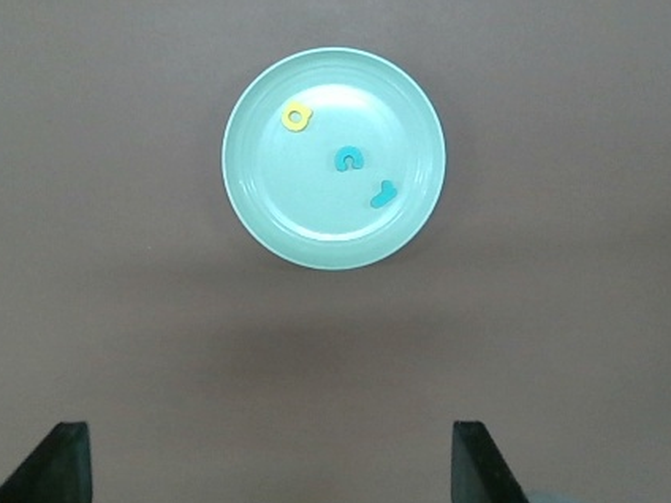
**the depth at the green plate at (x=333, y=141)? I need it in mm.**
558

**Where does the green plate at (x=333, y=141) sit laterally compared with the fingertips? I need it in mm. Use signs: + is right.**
29

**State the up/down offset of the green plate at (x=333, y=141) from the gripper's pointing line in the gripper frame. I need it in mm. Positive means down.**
-83

